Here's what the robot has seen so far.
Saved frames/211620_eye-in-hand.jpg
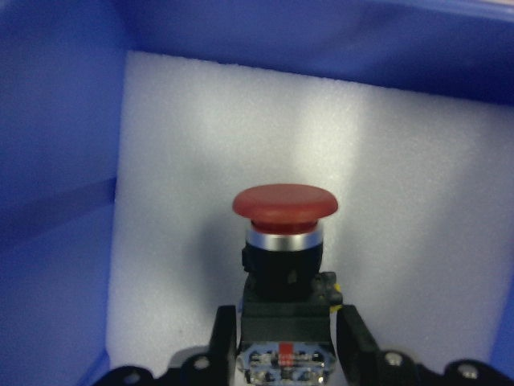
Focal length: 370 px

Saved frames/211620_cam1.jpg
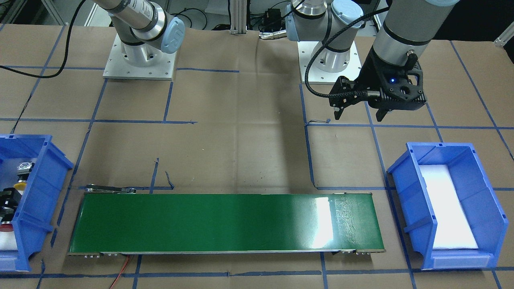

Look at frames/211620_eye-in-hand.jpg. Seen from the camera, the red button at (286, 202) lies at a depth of 13.1cm.
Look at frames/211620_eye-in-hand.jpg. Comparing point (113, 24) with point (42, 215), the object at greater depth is point (113, 24).
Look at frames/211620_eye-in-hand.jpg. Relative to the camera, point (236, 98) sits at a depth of 15.5cm.
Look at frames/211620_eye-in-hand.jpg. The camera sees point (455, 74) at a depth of 14.0cm.
